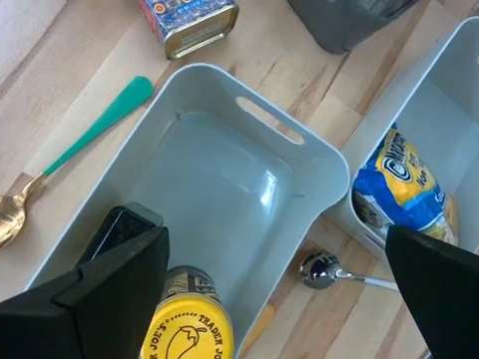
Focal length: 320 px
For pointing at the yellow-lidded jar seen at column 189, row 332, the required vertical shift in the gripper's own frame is down.
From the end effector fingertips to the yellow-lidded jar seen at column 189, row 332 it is 9.2 centimeters.
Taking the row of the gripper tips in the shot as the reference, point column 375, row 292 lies below it.
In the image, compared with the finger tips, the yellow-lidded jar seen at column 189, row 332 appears lower.
